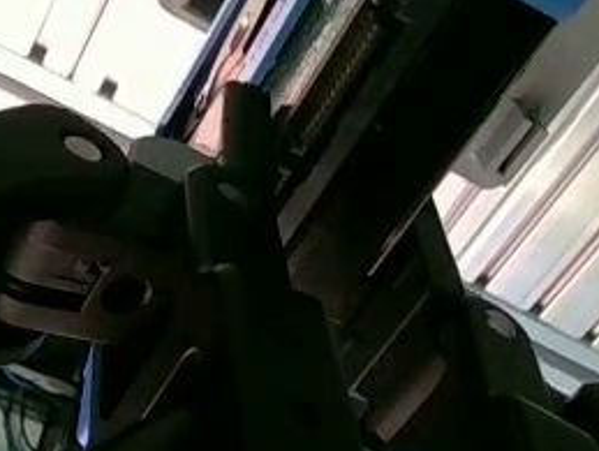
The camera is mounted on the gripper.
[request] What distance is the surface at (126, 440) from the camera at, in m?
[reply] Roughly 0.081 m from the viewpoint.
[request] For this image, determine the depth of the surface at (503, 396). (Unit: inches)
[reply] Somewhere near 4.1 in.
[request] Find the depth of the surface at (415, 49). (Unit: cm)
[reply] About 12.7 cm from the camera.
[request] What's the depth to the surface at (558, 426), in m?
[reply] Somewhere near 0.100 m.
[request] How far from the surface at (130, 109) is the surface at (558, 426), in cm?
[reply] Straight line: 40.4 cm.
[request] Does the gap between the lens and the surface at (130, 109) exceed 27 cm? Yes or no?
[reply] Yes.
